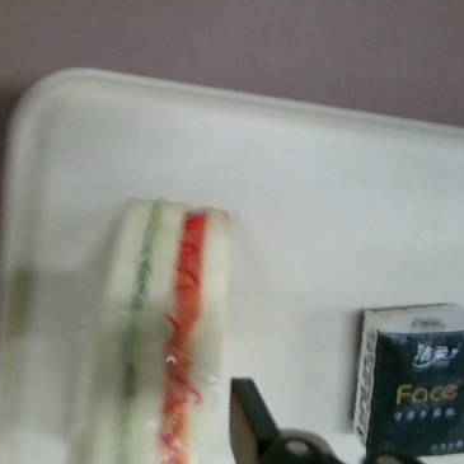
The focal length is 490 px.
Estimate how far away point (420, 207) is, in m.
0.257
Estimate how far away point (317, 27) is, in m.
0.235
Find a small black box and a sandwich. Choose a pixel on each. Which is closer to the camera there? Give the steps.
Small black box: pixel (420, 380), depth ≈ 25.0 cm
Sandwich: pixel (156, 355), depth ≈ 19.2 cm
Depths: 19.2 < 25.0
Closer: sandwich
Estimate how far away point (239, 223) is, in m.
0.252
